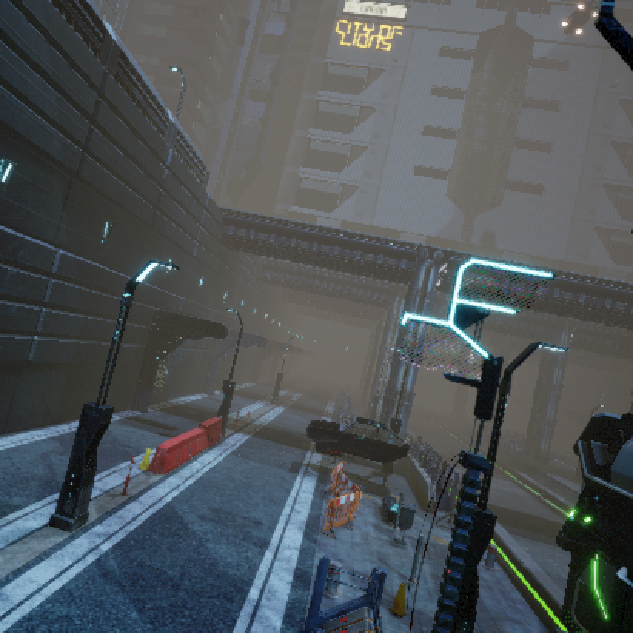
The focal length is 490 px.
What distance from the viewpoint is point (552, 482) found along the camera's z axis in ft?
116

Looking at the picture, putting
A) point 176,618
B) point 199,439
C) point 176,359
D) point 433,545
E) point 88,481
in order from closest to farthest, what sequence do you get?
point 176,618 → point 88,481 → point 433,545 → point 199,439 → point 176,359

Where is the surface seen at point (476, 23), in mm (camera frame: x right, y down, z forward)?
(22560, -42162, 72727)

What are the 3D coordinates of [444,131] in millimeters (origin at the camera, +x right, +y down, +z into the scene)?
(17743, -26398, 71868)

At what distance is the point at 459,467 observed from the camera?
3746 cm

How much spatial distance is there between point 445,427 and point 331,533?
50.9 meters

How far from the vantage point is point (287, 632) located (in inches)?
322

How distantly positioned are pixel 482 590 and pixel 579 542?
99.3 inches

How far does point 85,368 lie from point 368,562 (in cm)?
1240

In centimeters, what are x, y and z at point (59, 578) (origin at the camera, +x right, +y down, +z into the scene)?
(-426, 430, 780)

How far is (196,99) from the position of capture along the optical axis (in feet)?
198

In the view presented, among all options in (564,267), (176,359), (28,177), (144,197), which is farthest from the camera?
(564,267)

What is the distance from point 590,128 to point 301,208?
133 ft

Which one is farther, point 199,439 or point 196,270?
point 196,270

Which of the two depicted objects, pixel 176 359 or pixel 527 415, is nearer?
pixel 176 359

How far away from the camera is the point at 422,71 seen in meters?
72.5

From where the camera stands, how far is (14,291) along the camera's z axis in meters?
13.0

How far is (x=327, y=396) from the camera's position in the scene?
59127 mm

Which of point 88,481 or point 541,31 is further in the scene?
point 541,31

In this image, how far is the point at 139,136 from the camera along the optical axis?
59.3 feet

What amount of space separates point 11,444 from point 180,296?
47.8 ft

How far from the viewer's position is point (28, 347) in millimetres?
14107

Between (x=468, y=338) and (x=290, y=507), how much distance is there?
8.98 metres
